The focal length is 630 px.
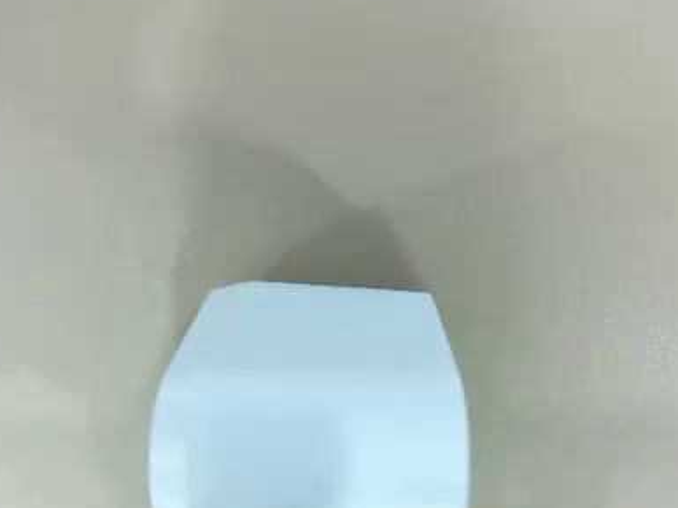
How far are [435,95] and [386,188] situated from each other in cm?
2.3

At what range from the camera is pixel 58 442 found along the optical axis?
0.166 m

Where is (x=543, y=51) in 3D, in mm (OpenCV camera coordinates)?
(44, -44, 128)

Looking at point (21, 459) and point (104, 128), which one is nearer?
point (104, 128)

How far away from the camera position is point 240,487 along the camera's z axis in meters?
0.083

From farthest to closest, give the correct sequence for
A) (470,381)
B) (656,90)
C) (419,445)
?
(470,381)
(656,90)
(419,445)

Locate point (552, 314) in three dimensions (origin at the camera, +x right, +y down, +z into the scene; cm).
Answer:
(5.1, 1.4, 14.6)

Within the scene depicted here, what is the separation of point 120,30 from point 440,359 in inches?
3.93

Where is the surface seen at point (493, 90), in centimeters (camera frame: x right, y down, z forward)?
(3.3, -3.6, 13.1)

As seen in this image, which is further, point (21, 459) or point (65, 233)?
point (21, 459)

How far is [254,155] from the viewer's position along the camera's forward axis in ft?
0.455

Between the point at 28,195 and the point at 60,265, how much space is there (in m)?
0.019

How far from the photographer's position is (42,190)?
0.143 metres

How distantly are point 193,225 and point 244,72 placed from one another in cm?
3.7

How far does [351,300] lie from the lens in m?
0.114

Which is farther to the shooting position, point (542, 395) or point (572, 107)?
point (542, 395)

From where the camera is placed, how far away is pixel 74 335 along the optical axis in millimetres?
155

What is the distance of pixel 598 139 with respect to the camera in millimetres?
133

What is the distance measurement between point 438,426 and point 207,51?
0.306ft

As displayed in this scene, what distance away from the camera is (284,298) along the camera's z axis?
0.112 meters

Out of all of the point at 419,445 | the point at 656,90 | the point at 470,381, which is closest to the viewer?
the point at 419,445

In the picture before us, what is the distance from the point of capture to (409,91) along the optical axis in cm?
13.3
